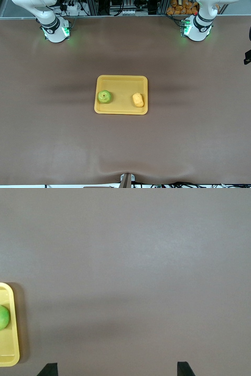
**Question:** Not the pixel distance, the real one: how far is point <19, 248> from point <185, 375> in m? No need to be exact. Leave out the unit.
**Answer:** 0.64

**Question:** Would you say point <19, 248> lies more than 1.3m from where the camera is? Write 1 for yes and 0 for no.
**Answer:** 0

**Question:** Work out how far point <38, 267> is from the camera's viewpoint. Give it in m. No need to be exact. Leave out the unit.
**Answer:** 0.63

**Question:** I want the one farther from the camera, point <185, 375> or point <193, 323>.
**Answer:** point <193, 323>

**Question:** What distance separates point <106, 196> from the camera in m? No need to be exact. Leave out the unit.
**Answer:** 0.61

